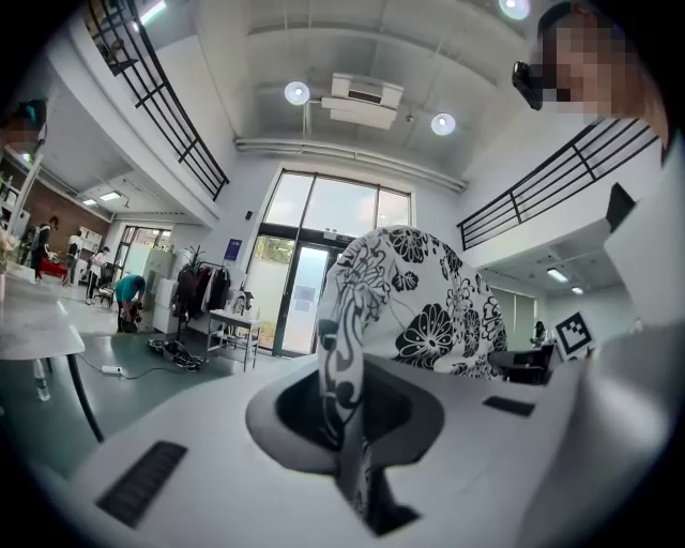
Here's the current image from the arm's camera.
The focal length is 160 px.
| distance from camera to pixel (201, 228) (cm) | 282 |
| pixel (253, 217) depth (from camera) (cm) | 300 |
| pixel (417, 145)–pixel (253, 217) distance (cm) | 456 |
